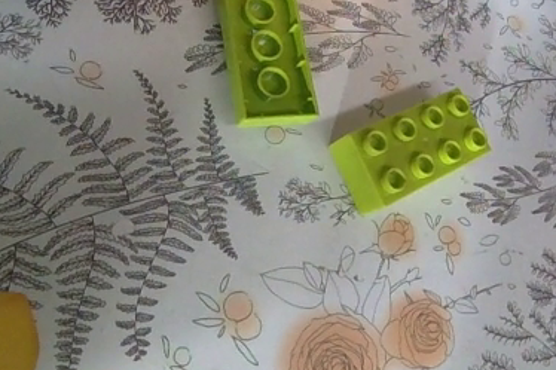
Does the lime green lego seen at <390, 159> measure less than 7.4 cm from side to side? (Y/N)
Y.
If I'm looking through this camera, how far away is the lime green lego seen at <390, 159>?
228 mm.
